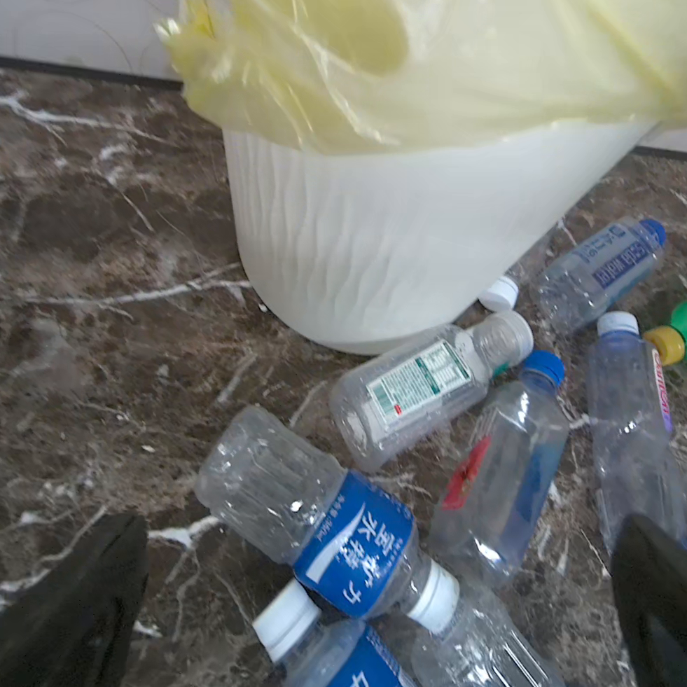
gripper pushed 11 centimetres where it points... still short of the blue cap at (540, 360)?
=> Yes
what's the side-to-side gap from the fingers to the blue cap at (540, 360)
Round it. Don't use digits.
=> Right by thirteen centimetres
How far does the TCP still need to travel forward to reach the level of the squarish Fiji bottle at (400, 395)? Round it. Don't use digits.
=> Eighteen centimetres
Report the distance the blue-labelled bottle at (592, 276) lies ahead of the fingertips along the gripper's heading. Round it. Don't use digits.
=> Twenty-nine centimetres
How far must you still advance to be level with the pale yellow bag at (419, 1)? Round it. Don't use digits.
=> Eight centimetres
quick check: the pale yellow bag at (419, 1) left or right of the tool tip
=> Right
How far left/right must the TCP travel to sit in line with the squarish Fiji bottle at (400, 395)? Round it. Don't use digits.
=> Right by two centimetres
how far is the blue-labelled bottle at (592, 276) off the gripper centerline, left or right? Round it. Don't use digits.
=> Right by nineteen centimetres
